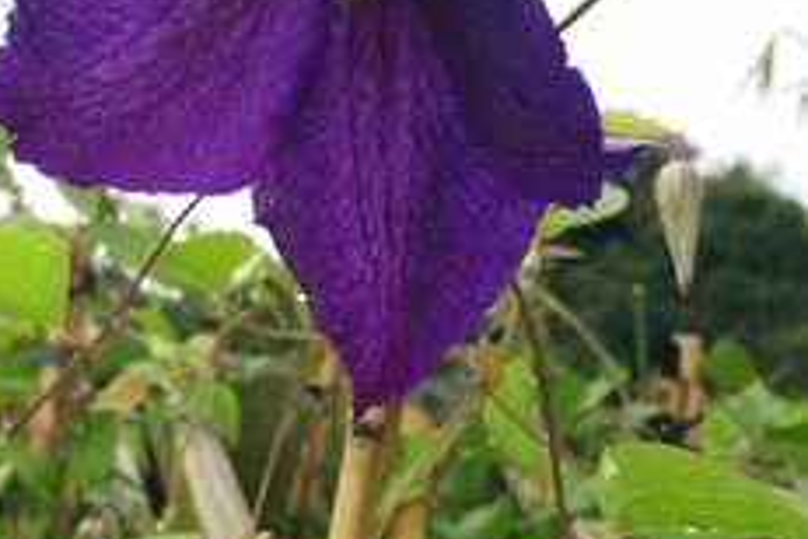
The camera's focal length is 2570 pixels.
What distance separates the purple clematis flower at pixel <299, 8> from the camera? 0.426 m.
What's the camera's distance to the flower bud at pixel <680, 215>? 0.453 m.
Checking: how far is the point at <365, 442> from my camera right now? 0.453 m.
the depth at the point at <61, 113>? 0.410 m.
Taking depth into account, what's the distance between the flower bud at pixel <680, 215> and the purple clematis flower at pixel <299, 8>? 0.080 m.
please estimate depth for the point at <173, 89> 0.421 m.
